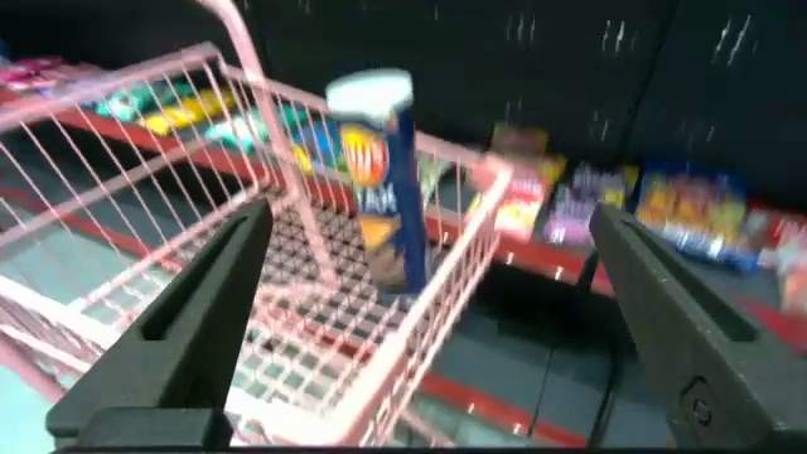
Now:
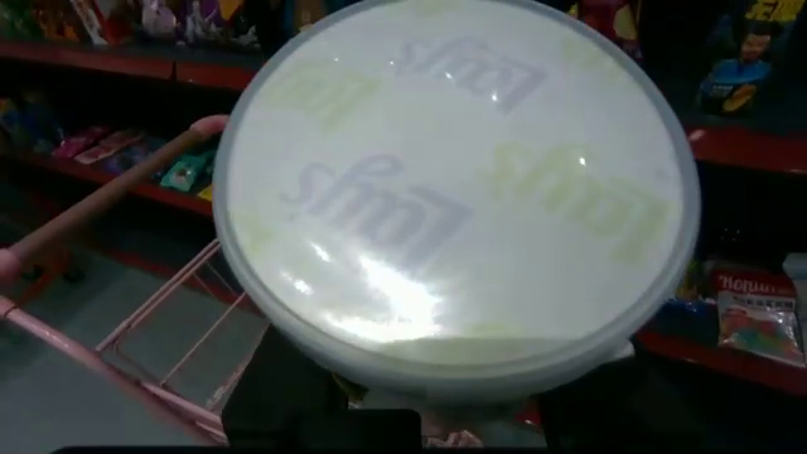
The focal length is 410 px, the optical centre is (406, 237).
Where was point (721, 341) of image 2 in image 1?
[788, 304]
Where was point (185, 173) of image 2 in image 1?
[129, 100]
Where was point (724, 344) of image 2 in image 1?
[790, 309]
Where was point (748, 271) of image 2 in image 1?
out of view
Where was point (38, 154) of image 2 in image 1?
out of view
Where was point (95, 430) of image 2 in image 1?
out of view
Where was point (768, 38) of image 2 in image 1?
out of view
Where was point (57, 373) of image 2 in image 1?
out of view
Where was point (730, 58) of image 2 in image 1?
out of view
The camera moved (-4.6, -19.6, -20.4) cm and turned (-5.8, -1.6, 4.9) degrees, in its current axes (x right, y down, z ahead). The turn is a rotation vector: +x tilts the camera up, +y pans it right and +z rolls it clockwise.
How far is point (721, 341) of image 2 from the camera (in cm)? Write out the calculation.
In image 1: (788, 304)
Lens distortion: small
With the camera's turn undone = (788, 304) rotated by (5.8, 1.6, -4.9) degrees = (810, 229)
Shift in y = 229 − 341 = -112 px
Pixels from centre = 229 − 237 = -8 px
Depth = (focal length × move down − pixels from centre × move ahead) / shift = (410 × (-19.6) − (-8) × (-20.4)) / (-112) = (-8036 − 163.2) / (-112) = -8199.2 / (-112) = 73.2 cm
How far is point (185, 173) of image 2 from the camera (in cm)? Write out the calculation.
In image 1: (129, 100)
Lens distortion: small
With the camera's turn undone = (129, 100) rotated by (5.8, 1.6, -4.9) degrees = (123, 80)
Shift in y = 80 − 173 = -93 px
Pixels from centre = 80 − 237 = -157 px
Depth = (focal length × move down − pixels from centre × move ahead) / shift = (410 × (-19.6) − (-157) × (-20.4)) / (-93) = (-8036 − 3202.8) / (-93) = -11238.8 / (-93) = 120.8 cm
